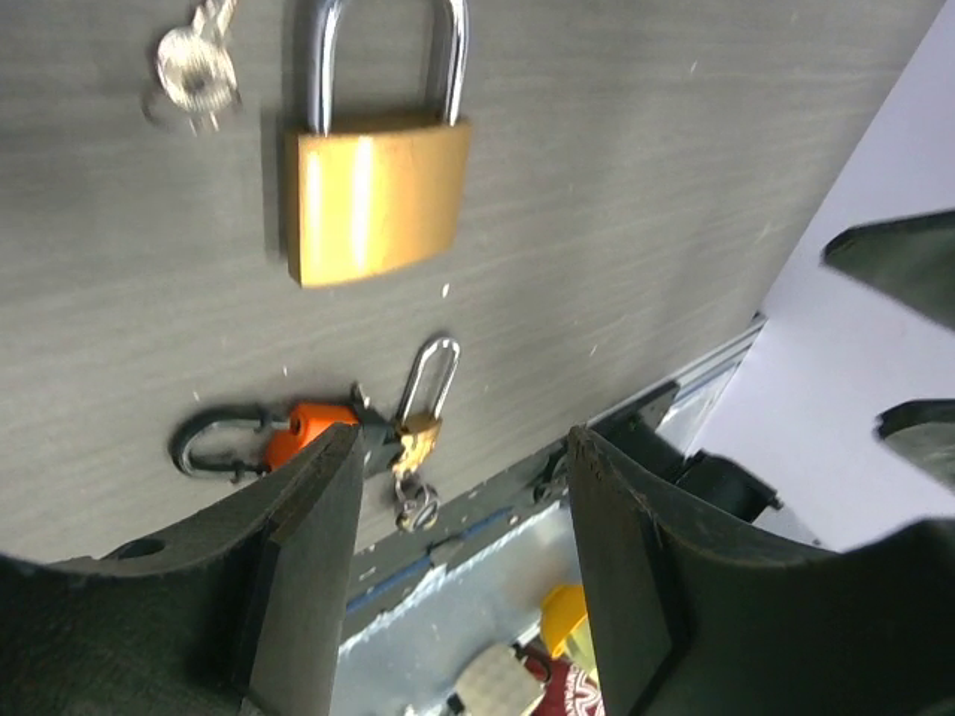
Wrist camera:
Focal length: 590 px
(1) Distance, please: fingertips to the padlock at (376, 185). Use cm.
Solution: 8.7 cm in a straight line.
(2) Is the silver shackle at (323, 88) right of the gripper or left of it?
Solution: Going by the photo, left.
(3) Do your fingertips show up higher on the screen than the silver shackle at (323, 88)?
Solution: No.
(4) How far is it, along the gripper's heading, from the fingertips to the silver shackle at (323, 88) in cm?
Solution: Approx. 8.1 cm.
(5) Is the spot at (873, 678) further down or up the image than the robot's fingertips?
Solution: In the image, the spot at (873, 678) appears further down.
